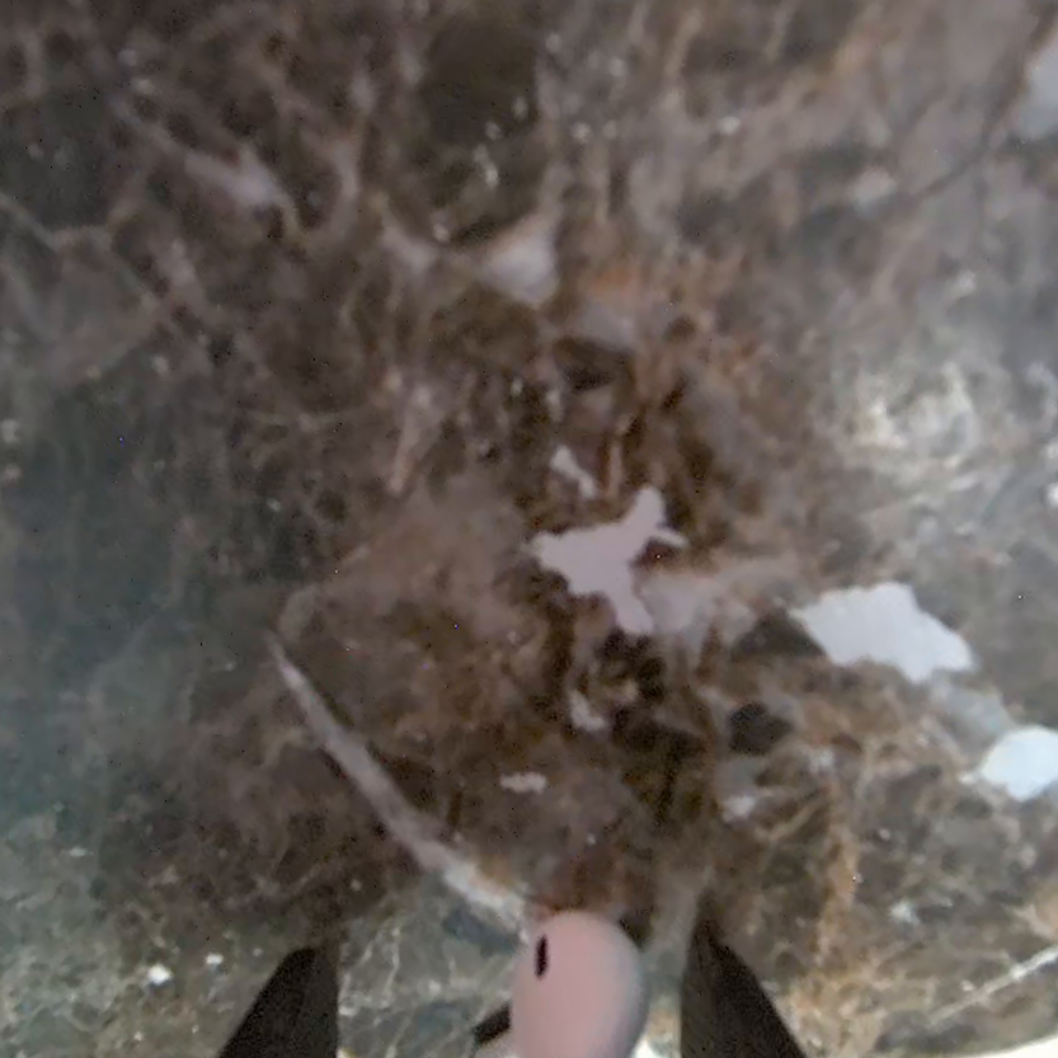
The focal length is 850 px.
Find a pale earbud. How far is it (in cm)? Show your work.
Position in the image: (558, 1040)
Edge pixels: (511, 993), (630, 1055)
Apparent size = √((630 - 511)² + (1055 - 993)²) = 134 px
Real size ≈ 1.3 cm
Depth = focal length · real size / apparent size = 850 · 1.3 / 134 = 8.2 cm
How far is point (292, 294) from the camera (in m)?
0.067
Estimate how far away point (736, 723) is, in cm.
8.0
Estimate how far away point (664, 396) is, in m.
0.067
